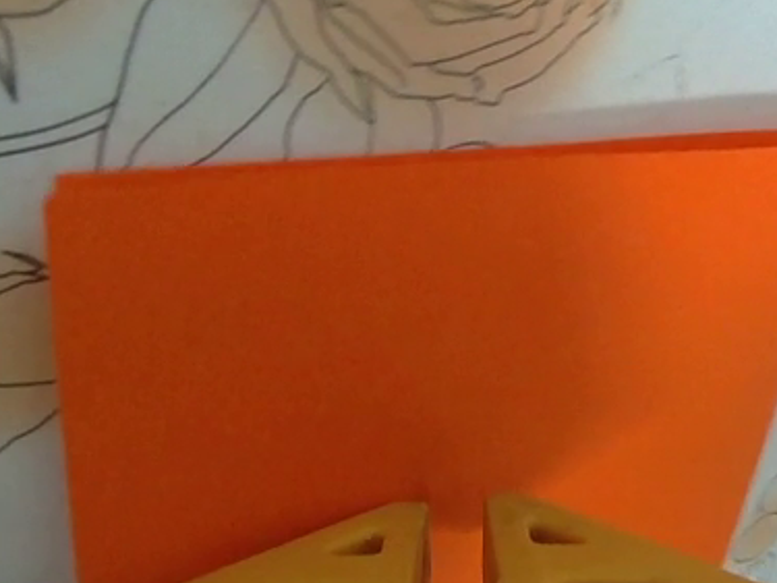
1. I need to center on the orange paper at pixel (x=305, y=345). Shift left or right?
Left
